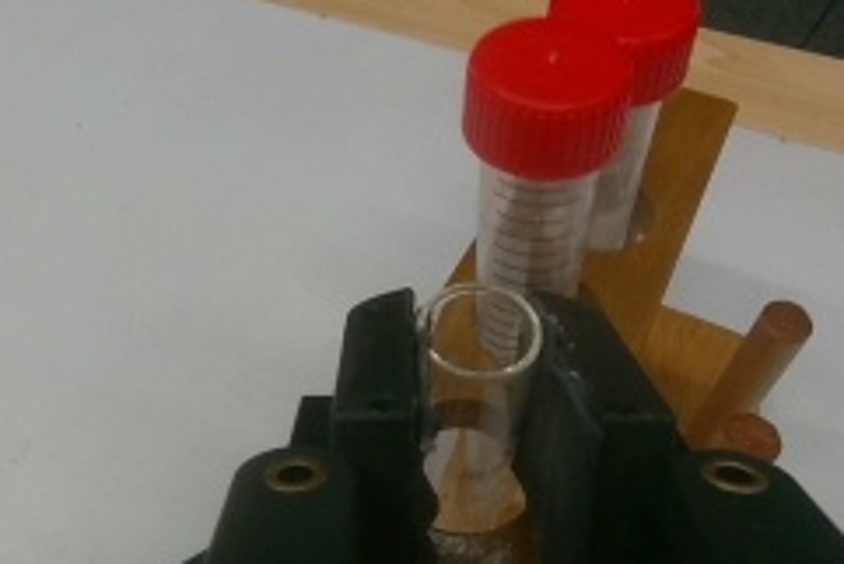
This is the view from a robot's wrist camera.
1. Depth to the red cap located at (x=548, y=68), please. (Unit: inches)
around 3.6 inches
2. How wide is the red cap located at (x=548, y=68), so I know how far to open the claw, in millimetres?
around 19 millimetres
